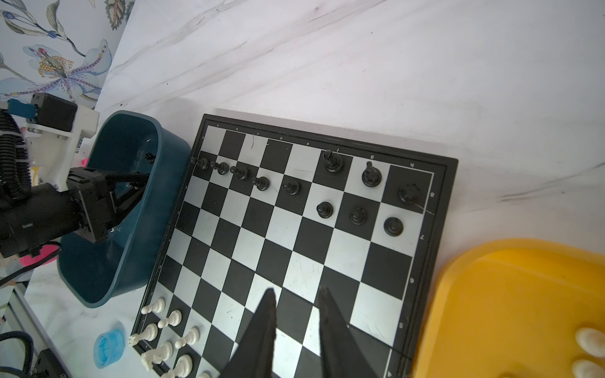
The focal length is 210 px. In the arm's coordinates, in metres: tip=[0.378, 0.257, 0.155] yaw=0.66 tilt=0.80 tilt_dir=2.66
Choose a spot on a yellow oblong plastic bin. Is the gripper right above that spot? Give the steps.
Yellow oblong plastic bin: at (520, 292)
Where the gripper would land: (341, 264)
Gap right in the picture ≈ 0.134 m
Gap up in the picture ≈ -0.015 m
Picture right, in the arm's axes = (cos(yaw), sin(yaw)) = (cos(0.66), sin(0.66)) = (0.790, 0.613)
Picture up, in the arm's axes = (-sin(yaw), cos(yaw)) = (-0.613, 0.790)
Move = gap right × picture right + gap up × picture up = 0.134 × (0.790, 0.613) + (-0.015) × (-0.613, 0.790) = (0.115, 0.070) m
Goal = tip + move = (0.378, 0.257) + (0.115, 0.070) = (0.493, 0.327) m
Distance to move = √(0.115² + 0.070²) = 0.135 m
Lined up (within 0.02 m)? 0.135 ≥ 0.02, so no
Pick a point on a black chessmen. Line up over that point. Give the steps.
Black chessmen: at (370, 175)
Where the gripper would land: (341, 264)
Gap right in the picture ≈ 0.034 m
Gap up in the picture ≈ 0.075 m
Picture right, in the arm's axes = (cos(yaw), sin(yaw)) = (cos(0.66), sin(0.66)) = (0.790, 0.613)
Picture up, in the arm's axes = (-sin(yaw), cos(yaw)) = (-0.613, 0.790)
Move = gap right × picture right + gap up × picture up = 0.034 × (0.790, 0.613) + 0.075 × (-0.613, 0.790) = (-0.019, 0.080) m
Goal = tip + move = (0.378, 0.257) + (-0.019, 0.080) = (0.359, 0.337) m
Distance to move = √((-0.019)² + 0.080²) = 0.082 m
Lined up to begin with (within 0.02 m)? 0.082 ≥ 0.02, so no
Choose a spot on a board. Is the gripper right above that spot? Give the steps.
Board: at (249, 239)
Where the gripper would land: (341, 264)
Gap right in the picture ≈ -0.106 m
Gap up in the picture ≈ 0.022 m
Picture right, in the arm's axes = (cos(yaw), sin(yaw)) = (cos(0.66), sin(0.66)) = (0.790, 0.613)
Picture up, in the arm's axes = (-sin(yaw), cos(yaw)) = (-0.613, 0.790)
Move = gap right × picture right + gap up × picture up = -0.106 × (0.790, 0.613) + 0.022 × (-0.613, 0.790) = (-0.097, -0.048) m
Goal = tip + move = (0.378, 0.257) + (-0.097, -0.048) = (0.281, 0.209) m
Distance to move = √((-0.097)² + (-0.048)²) = 0.108 m
Lined up (within 0.02 m)? 0.108 ≥ 0.02, so no
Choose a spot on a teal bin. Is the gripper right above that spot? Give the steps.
Teal bin: at (106, 268)
Where the gripper would land: (341, 264)
Gap right in the picture ≈ -0.387 m
Gap up in the picture ≈ -0.024 m
Picture right, in the arm's axes = (cos(yaw), sin(yaw)) = (cos(0.66), sin(0.66)) = (0.790, 0.613)
Picture up, in the arm's axes = (-sin(yaw), cos(yaw)) = (-0.613, 0.790)
Move = gap right × picture right + gap up × picture up = -0.387 × (0.790, 0.613) + (-0.024) × (-0.613, 0.790) = (-0.291, -0.256) m
Goal = tip + move = (0.378, 0.257) + (-0.291, -0.256) = (0.087, 0.001) m
Distance to move = √((-0.291)² + (-0.256)²) = 0.388 m
Lined up (within 0.02 m)? 0.388 ≥ 0.02, so no
